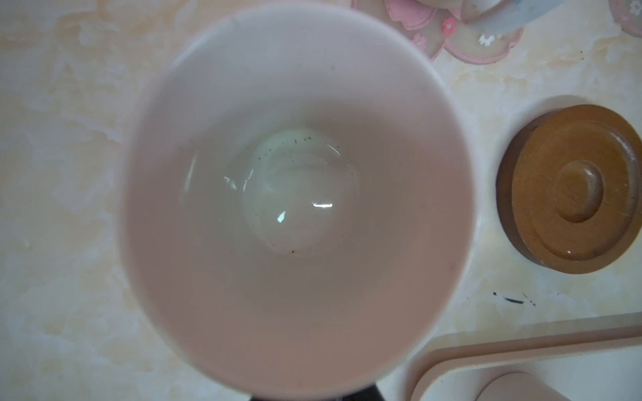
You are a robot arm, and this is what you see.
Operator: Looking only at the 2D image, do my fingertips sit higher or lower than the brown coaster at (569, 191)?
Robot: Lower
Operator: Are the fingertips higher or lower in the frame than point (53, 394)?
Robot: Higher
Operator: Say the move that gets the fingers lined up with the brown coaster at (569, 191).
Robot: Right 18.1 cm, up 2.0 cm
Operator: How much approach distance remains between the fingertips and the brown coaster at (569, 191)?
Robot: 8.0 cm
